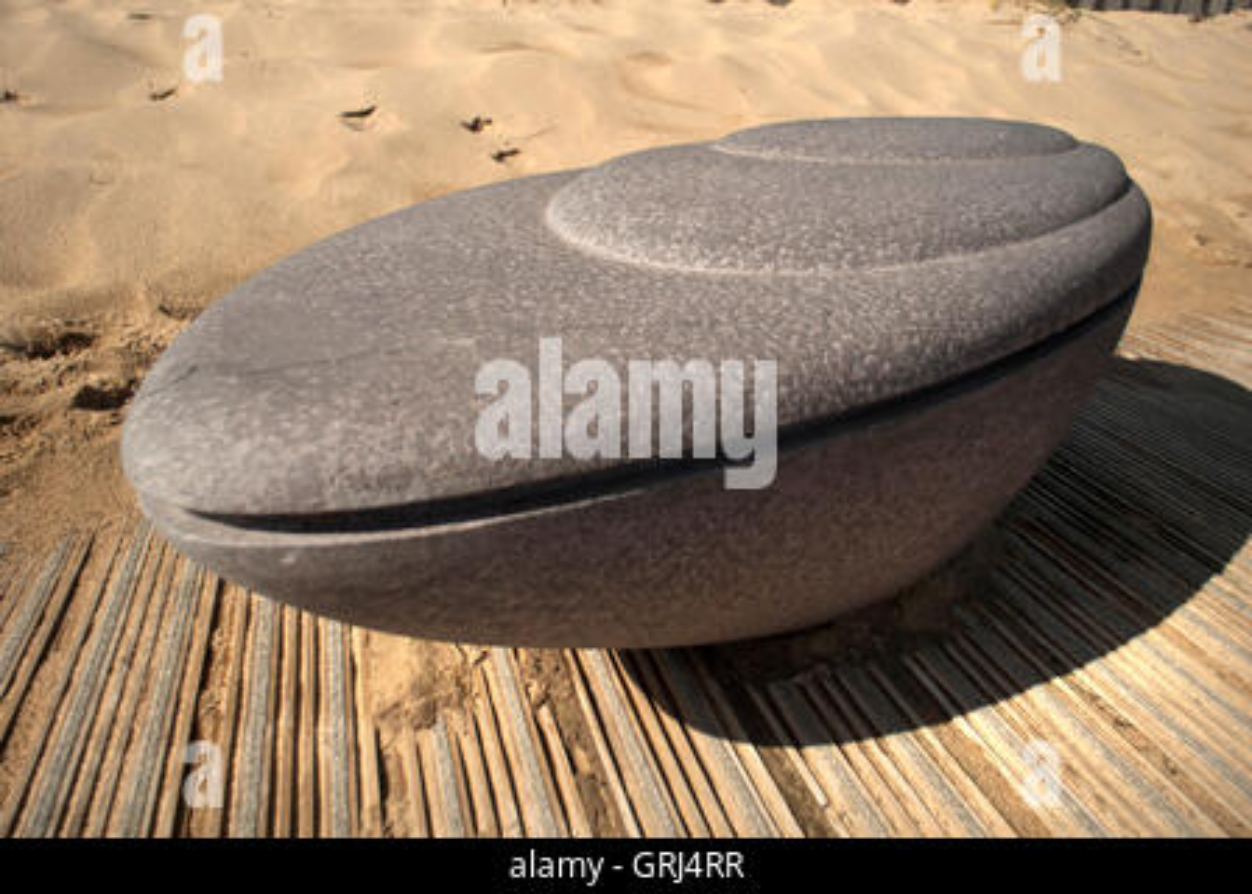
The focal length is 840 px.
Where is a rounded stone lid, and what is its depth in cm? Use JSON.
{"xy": [635, 286], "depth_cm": 93.9}
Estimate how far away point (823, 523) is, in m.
0.890
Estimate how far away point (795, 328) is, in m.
0.847
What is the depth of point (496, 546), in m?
0.788
